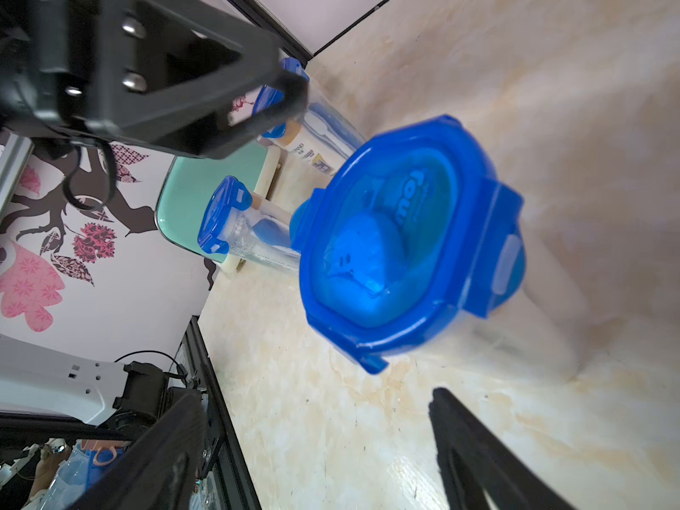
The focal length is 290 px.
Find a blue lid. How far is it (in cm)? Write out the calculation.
Position in the image: (231, 195)
Edges: (206, 252), (240, 182)
Apparent span = √((240 - 206)² + (252 - 182)²) = 78 px
True span ≈ 8.2 cm
Distance = focal length × true span / apparent span = 290 × 8.2 / 78 = 30.5 cm
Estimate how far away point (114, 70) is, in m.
0.129
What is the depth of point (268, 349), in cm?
41.8
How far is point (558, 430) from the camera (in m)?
0.158
